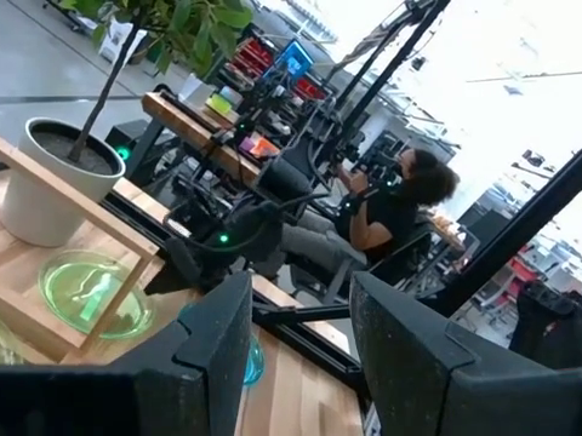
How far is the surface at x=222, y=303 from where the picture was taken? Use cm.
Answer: From the lens, the surface at x=222, y=303 is about 8.2 cm away.
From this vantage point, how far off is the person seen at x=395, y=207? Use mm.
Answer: The distance from the camera to the person seen at x=395, y=207 is 1908 mm.
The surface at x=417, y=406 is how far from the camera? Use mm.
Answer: In camera coordinates, the surface at x=417, y=406 has a depth of 70 mm.
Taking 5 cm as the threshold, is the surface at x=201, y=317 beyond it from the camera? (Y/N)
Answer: Y
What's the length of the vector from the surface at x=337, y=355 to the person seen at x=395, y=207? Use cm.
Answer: The vector from the surface at x=337, y=355 to the person seen at x=395, y=207 has a length of 123.9 cm.
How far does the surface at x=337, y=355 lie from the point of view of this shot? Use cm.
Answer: Looking through the camera, the surface at x=337, y=355 is about 78.3 cm away.
